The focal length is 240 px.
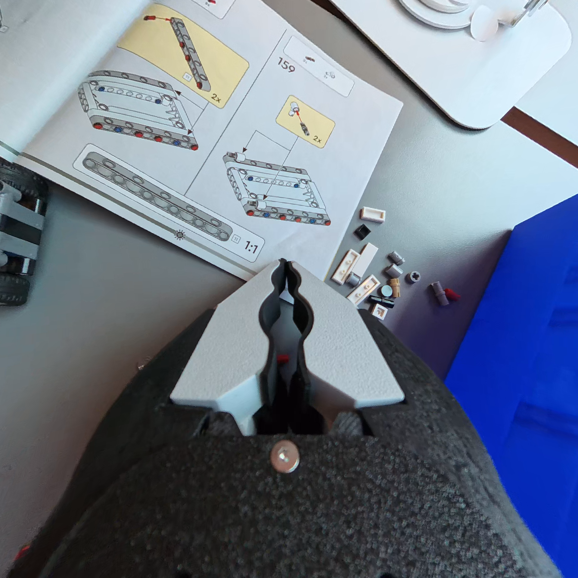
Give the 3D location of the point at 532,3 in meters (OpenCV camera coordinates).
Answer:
(0.188, -0.221, 0.187)

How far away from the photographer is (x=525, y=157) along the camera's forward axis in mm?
193

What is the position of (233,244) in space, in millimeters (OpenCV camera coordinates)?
(-35, -28, 151)

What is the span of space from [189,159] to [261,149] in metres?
0.05

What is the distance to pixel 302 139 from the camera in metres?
0.17

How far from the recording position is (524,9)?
0.19m

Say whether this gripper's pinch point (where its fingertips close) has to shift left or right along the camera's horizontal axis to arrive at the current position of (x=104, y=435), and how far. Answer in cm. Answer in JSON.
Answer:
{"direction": "left", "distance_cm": 4.2}

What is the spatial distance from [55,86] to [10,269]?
11.3 cm

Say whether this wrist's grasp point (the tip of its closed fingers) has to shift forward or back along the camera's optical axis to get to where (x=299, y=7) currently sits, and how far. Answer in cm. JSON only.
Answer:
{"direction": "forward", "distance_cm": 3.7}

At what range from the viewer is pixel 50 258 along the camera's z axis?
13.9 centimetres

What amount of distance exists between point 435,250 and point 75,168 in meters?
0.23

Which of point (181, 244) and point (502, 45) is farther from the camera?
point (502, 45)

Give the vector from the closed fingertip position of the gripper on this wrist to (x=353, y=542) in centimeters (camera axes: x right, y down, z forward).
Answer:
(1.1, 5.6, -11.3)

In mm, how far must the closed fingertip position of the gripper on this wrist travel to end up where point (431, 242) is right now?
105

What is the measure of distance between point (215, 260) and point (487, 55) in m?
0.28

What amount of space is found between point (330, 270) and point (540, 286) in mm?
111

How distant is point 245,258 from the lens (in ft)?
0.49

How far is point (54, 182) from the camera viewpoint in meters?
0.14

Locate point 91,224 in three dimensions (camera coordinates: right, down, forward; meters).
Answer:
(-0.118, -0.039, 0.144)

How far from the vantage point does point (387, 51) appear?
0.19 metres

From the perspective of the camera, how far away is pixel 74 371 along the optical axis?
0.430 ft

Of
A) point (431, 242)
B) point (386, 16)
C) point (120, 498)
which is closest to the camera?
point (120, 498)

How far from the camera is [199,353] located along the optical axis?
0.254ft

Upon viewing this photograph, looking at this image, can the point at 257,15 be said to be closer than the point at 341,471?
No

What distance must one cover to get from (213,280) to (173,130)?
3.71 inches

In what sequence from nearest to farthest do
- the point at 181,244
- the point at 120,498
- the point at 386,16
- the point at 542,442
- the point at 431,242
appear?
the point at 120,498
the point at 542,442
the point at 181,244
the point at 431,242
the point at 386,16

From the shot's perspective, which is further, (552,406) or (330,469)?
(552,406)
